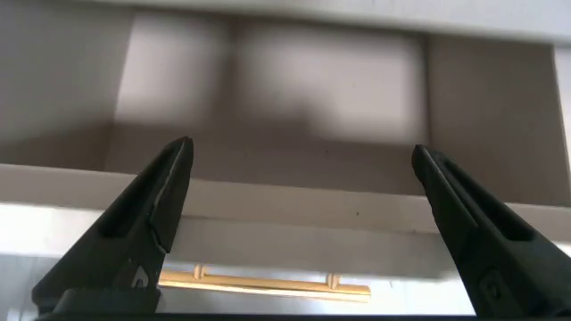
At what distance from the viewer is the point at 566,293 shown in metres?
0.066
